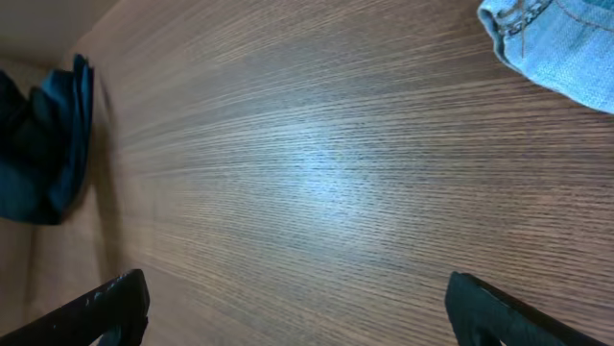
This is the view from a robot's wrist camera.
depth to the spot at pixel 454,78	6 inches
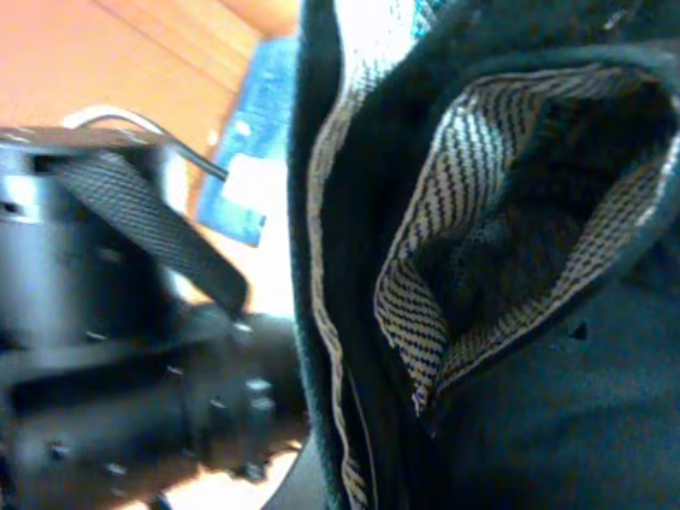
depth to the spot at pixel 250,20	28 inches
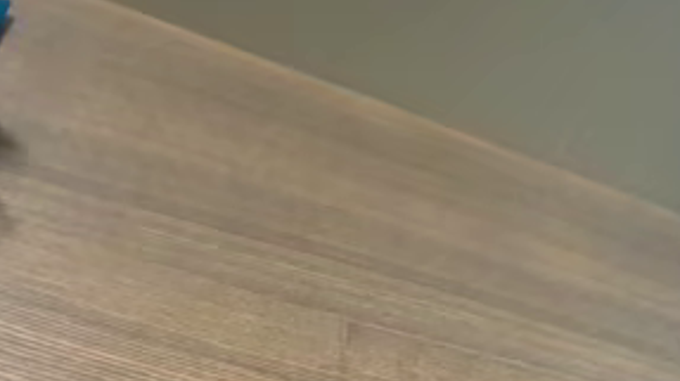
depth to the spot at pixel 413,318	16 inches
